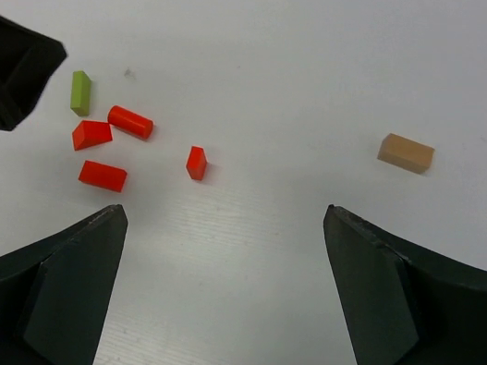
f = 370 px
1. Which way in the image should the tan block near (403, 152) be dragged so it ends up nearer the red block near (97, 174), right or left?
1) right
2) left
2)
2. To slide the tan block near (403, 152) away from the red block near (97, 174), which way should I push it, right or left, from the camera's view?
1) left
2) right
2)
